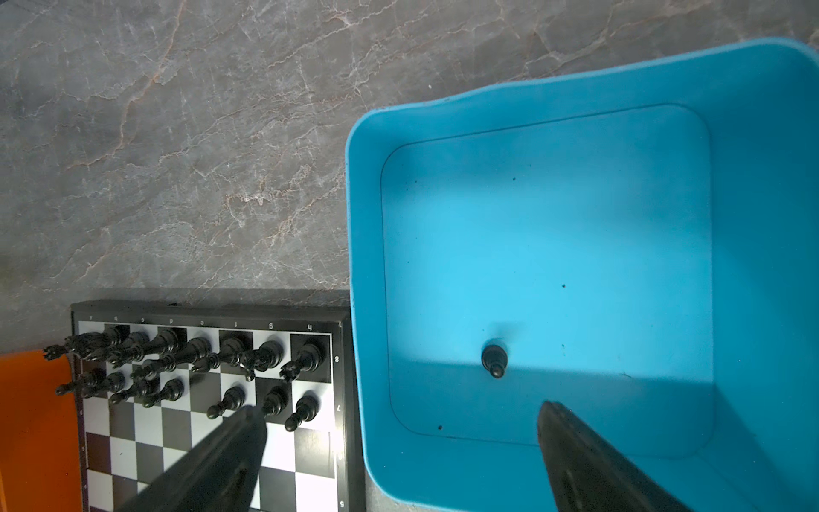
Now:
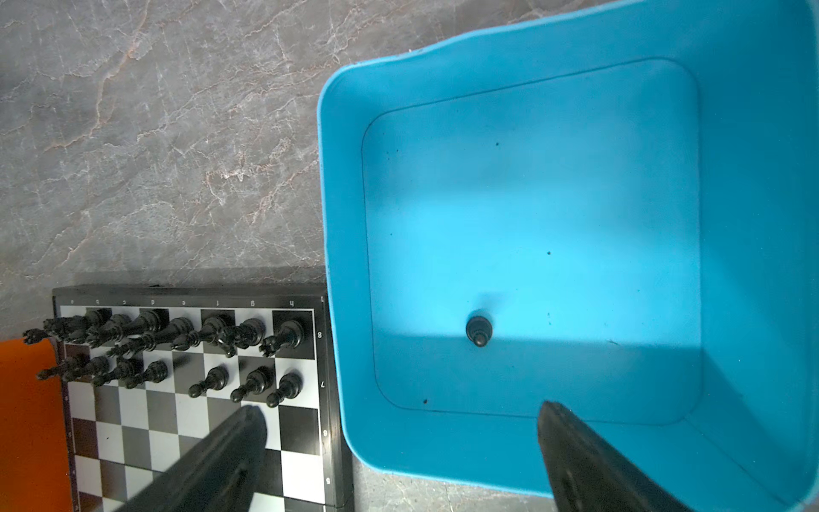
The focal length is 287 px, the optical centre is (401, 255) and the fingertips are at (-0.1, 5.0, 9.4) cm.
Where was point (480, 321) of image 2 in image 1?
[496, 352]
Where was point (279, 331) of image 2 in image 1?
[298, 355]
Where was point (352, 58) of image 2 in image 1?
[373, 91]
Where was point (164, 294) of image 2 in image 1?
[183, 314]
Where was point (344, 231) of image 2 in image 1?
[364, 258]
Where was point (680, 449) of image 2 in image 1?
[693, 485]
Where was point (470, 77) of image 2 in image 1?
[491, 117]
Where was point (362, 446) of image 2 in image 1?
[377, 470]
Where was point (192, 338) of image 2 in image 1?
[212, 360]
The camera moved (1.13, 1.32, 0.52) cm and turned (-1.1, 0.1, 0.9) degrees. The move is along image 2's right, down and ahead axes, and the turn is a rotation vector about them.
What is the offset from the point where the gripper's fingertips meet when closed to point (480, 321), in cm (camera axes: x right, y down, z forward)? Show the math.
In image 1: (496, 352)
Lens distortion: small, but non-square pixels can throw off triangulation
Estimated depth ≈ 17.1 cm
Right of the camera ≈ 4.7 cm
Down from the camera ≈ 3.7 cm
Offset = (right, down, depth) - fingertips = (4.7, 3.7, 17.1) - (-0.1, 5.0, 9.4) = (4.8, -1.3, 7.7) cm
Between the fingers? no
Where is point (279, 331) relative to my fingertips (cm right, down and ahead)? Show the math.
In image 1: (298, 355)
Lens distortion: small
Without the rotation = (298, 355) rotated by (1.1, -0.1, -0.9) degrees = (300, 351)
Parallax in x = 300 - 279 = 21 px
Pixels from centre = 300 - 401 = -101 px
Depth = (focal length · move right - pixels from centre · move ahead) / parallax = (287 · 1.13 - (-101) · 0.52) / 21 = (324.31 - (-52.52)) / 21 = 376.83 / 21 = 17.9 cm
Right of the camera ≈ -7.6 cm
Down from the camera ≈ 4.4 cm
Offset = (right, down, depth) - fingertips = (-7.6, 4.4, 17.9) - (-0.1, 5.0, 9.4) = (-7.5, -0.6, 8.5) cm
Between the fingers? no
